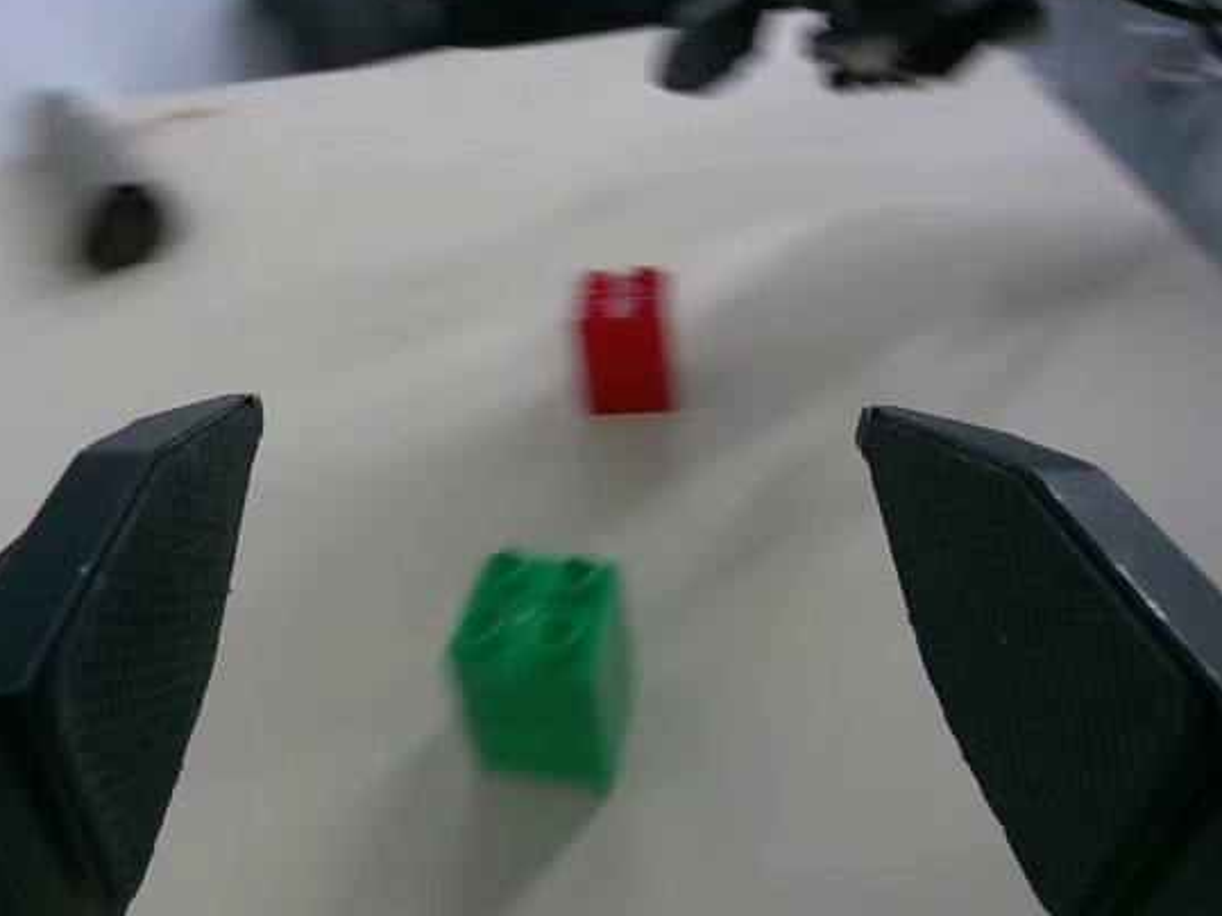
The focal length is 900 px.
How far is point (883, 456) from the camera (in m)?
0.10
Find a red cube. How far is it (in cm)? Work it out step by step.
Location: (622, 343)
Opposite edges: (618, 270), (629, 414)
Apparent span = √((629 - 618)² + (414 - 270)²) = 144 px
True span ≈ 5.2 cm
Depth = focal length · true span / apparent span = 900 · 5.2 / 144 = 32.5 cm
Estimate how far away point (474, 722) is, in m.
0.20
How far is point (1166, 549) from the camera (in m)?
0.07
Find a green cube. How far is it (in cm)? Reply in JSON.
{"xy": [547, 663], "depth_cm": 18.3}
